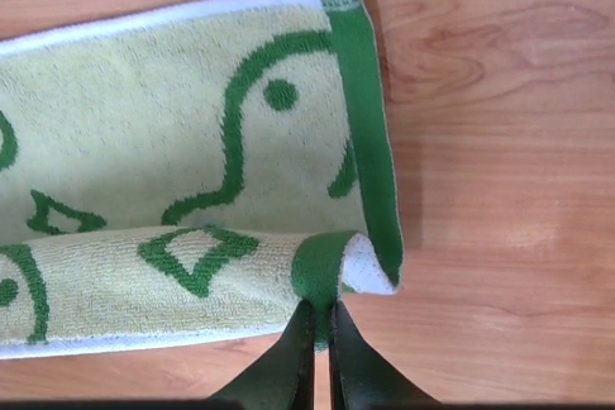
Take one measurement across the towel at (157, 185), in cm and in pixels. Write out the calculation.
Physical size: about 12.0 cm
Edge pixels: (147, 12), (167, 344)
Size in the image = sqrt((167 - 147)^2 + (344 - 12)^2) = 333 px
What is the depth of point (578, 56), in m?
0.15
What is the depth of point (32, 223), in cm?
25.3
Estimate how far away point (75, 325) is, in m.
0.19
